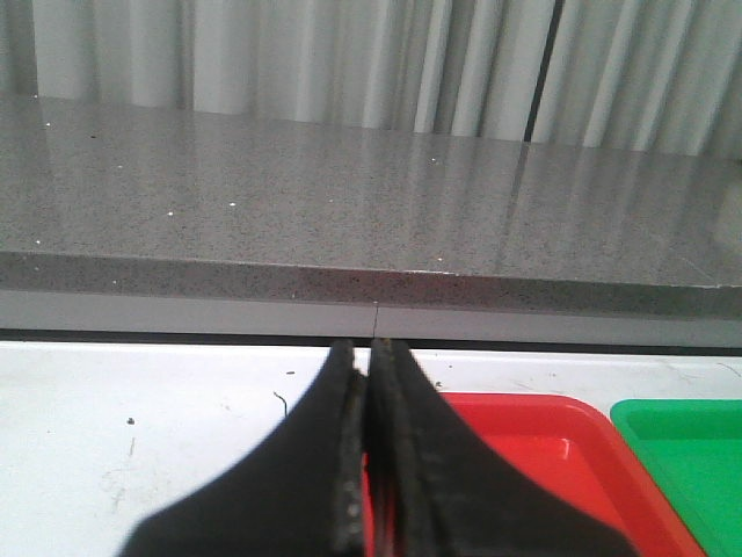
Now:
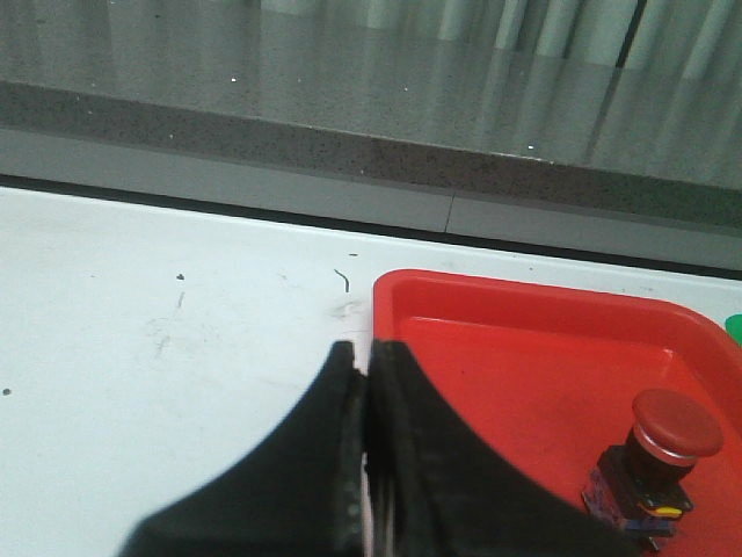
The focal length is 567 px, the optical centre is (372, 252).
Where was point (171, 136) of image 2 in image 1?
[114, 281]
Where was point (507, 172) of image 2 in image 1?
[420, 285]
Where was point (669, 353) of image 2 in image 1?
[567, 442]
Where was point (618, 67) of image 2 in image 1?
[526, 142]
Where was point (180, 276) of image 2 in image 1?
[130, 421]
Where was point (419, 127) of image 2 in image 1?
[341, 247]
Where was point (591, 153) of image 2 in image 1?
[494, 258]
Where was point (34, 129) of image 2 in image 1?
out of view
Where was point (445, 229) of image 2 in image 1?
[373, 335]
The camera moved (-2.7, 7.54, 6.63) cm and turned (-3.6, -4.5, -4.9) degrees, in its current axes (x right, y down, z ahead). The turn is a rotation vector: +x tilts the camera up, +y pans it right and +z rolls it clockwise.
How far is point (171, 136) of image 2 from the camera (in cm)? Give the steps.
In image 1: (114, 281)
Lens distortion: small
With the camera's turn undone = (114, 281) rotated by (3.6, 4.5, 4.9) degrees = (166, 225)
Parallax in y = 225 - 136 = 89 px
Pixels from centre = 225 - 252 = -27 px
Depth = (focal length · move down - pixels from centre · move ahead) / parallax = (567 · 7.54 - (-27) · 6.63) / 89 = (4275.18 - (-179.01)) / 89 = 4454.19 / 89 = 50.0 cm
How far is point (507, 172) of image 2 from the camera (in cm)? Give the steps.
In image 1: (420, 285)
Lens distortion: small
With the camera's turn undone = (420, 285) rotated by (3.6, 4.5, 4.9) degrees = (464, 255)
Parallax in y = 255 - 172 = 83 px
Pixels from centre = 255 - 252 = 3 px
Depth = (focal length · move down - pixels from centre · move ahead) / parallax = (567 · 7.54 - 3 · 6.63) / 83 = (4275.18 - 19.89) / 83 = 4255.29 / 83 = 51.3 cm
